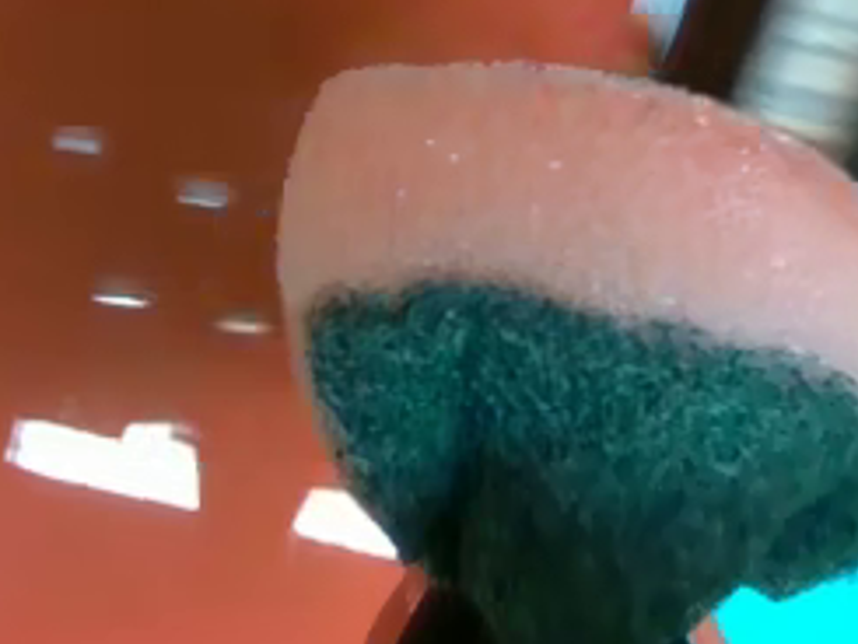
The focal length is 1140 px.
the sponge at (x=618, y=330) - width = 4.2 centimeters
